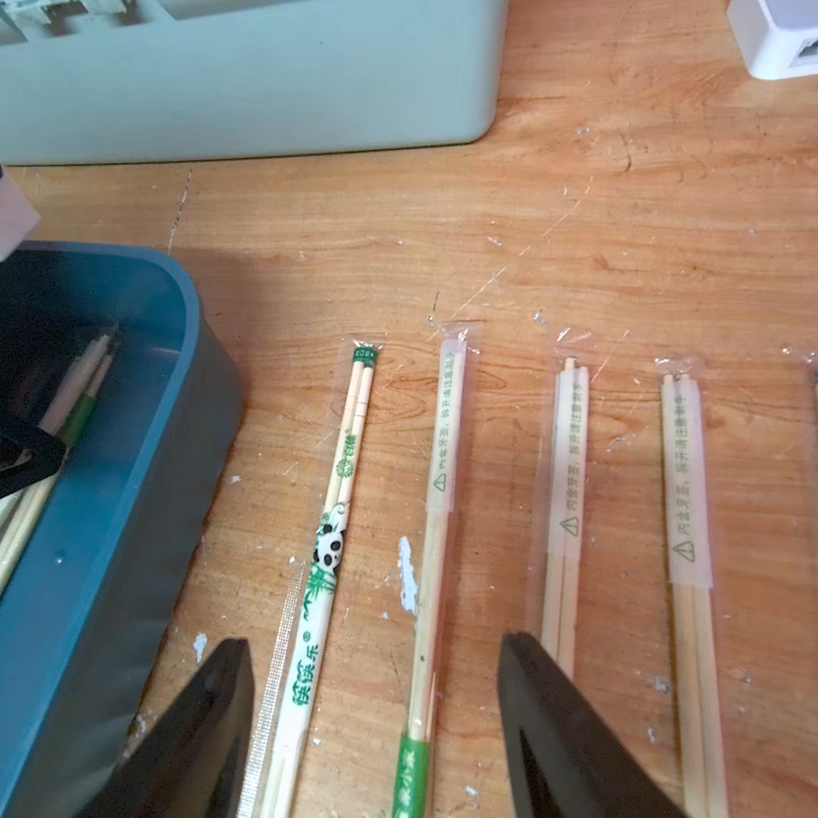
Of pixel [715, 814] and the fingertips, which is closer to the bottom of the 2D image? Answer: pixel [715, 814]
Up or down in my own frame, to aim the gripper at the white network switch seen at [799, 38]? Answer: up
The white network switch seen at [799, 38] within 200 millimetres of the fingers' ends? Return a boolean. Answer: false
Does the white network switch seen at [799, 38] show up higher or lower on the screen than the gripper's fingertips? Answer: higher
